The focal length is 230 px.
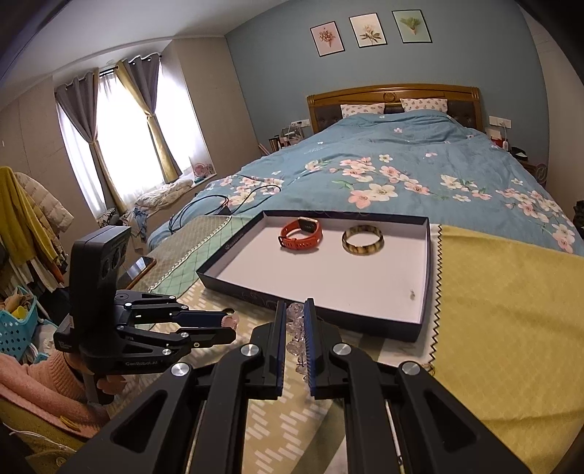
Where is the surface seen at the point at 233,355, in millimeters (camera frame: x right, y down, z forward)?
(-22, 38, 75)

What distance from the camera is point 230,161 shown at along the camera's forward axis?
8.379ft

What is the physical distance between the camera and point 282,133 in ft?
8.254

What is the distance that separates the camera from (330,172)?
0.722 meters

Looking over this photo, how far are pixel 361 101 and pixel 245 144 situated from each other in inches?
62.83

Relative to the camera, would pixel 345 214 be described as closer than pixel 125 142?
Yes

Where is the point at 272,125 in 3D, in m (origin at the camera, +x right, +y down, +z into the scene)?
(-0.268, -1.639, 2.564)

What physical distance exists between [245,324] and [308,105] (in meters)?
2.534

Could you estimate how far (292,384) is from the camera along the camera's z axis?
17.8 cm

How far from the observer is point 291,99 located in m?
2.202

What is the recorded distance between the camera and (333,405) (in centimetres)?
15.3

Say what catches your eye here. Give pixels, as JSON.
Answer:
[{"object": "curtained window", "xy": [120, 135]}]

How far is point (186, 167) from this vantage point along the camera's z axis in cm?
248.1

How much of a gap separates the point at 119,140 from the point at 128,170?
1.236 ft

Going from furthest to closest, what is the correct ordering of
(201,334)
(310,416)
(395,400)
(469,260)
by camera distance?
1. (469,260)
2. (201,334)
3. (310,416)
4. (395,400)

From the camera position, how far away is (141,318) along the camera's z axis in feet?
0.620

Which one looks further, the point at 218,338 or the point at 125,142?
the point at 125,142

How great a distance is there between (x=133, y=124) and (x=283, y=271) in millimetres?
2709
